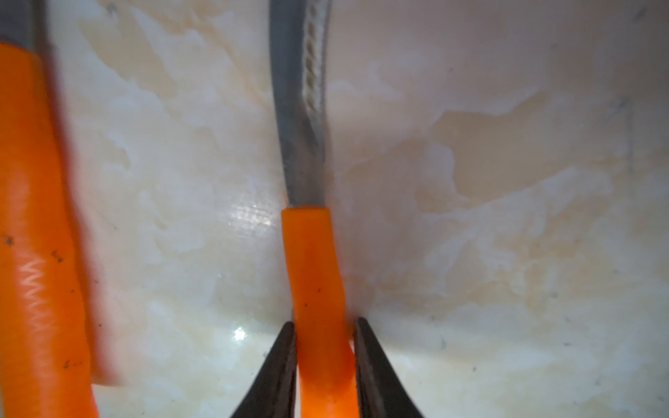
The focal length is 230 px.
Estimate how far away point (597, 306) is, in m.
0.085
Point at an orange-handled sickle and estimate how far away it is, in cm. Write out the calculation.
Location: (326, 359)
Endpoints: (294, 315), (345, 310)
Apparent size = √((345 − 294)² + (315 − 310)²) = 51 px
Actual size ≈ 1.8 cm
Distance from the camera = focal length × actual size / apparent size = 230 × 1.8 / 51 = 8.1 cm
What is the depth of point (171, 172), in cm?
8.0
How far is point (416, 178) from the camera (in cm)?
7.5
